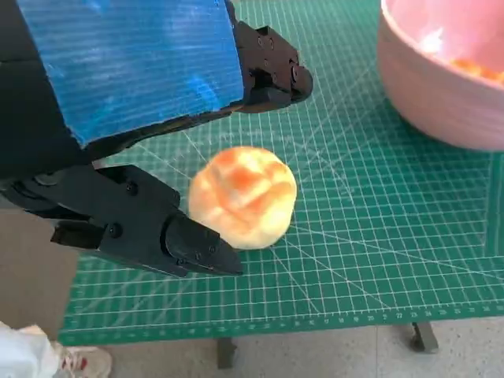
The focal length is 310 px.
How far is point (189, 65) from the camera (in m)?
0.067
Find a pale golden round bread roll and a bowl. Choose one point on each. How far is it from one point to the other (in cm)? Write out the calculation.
Pale golden round bread roll: at (242, 194), depth ≈ 19.6 cm
Bowl: at (449, 101), depth ≈ 19.6 cm
Difference across the image ≈ 14.5 cm
Depth difference = 19.6 - 19.6 = 0.0 cm
Total distance = sqrt(difference across the image^2 + depth difference^2) = sqrt(14.5^2 + 0.0^2) = 14.5 cm
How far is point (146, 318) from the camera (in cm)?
20.2
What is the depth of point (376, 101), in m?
0.316
